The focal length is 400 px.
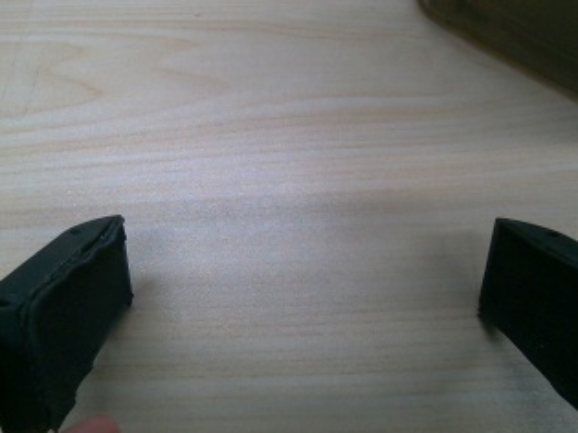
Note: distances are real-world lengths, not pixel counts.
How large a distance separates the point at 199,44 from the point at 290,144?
0.054m

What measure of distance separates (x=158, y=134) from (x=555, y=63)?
0.430 ft

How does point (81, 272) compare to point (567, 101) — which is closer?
point (81, 272)

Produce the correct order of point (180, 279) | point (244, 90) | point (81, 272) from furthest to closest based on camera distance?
point (244, 90) > point (180, 279) > point (81, 272)

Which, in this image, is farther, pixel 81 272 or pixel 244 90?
pixel 244 90

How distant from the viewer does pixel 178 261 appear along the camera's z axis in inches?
4.12

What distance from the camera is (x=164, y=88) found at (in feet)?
0.426

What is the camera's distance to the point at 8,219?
10.7 centimetres

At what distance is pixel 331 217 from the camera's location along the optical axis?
112mm

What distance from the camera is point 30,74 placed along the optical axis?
130 millimetres

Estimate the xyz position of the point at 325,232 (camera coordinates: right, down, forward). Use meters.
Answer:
(0.010, 0.004, 0.110)

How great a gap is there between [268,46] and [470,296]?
0.103 m

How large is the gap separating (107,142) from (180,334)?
6.4 centimetres

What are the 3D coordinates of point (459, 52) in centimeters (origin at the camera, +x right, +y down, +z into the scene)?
(6.0, -5.8, 14.3)

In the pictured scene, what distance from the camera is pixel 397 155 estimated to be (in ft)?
0.402

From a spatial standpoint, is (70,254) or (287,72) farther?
(287,72)

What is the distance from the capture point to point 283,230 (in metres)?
0.110

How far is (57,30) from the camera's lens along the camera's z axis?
5.52 inches

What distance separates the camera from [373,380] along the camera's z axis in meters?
0.095

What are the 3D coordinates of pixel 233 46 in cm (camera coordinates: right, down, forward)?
(-2.0, -6.0, 14.0)

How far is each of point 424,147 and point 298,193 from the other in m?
0.043

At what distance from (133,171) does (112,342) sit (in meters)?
0.049

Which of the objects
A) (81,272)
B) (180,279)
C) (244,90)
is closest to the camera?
(81,272)
